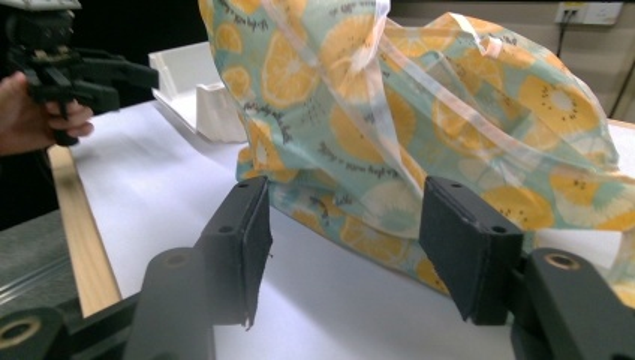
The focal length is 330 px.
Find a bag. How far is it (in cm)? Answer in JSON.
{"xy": [379, 104], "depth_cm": 15.1}
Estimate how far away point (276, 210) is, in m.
0.293
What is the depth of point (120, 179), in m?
0.373
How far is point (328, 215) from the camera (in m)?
0.232
